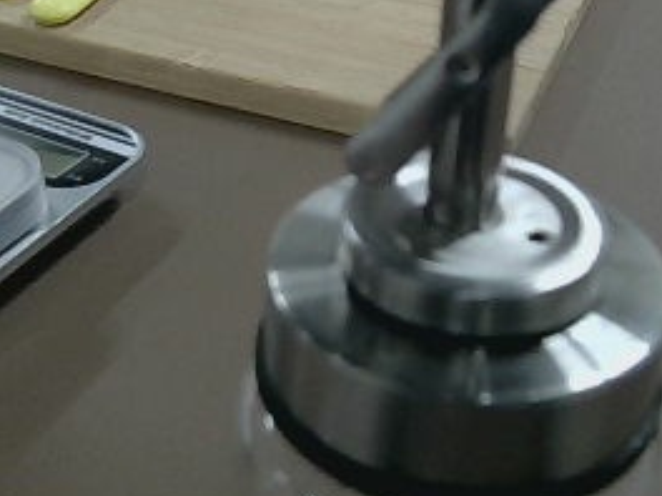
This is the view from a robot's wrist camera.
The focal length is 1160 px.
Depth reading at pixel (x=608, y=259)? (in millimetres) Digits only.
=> 139
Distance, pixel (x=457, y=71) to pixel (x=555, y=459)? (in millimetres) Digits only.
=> 44
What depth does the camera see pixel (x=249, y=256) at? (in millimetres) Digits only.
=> 419
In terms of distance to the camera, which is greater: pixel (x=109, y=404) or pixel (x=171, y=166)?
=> pixel (x=171, y=166)
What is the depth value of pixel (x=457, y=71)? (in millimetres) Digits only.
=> 125
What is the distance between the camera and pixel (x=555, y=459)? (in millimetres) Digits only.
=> 129
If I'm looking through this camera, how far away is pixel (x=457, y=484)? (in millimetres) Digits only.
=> 130
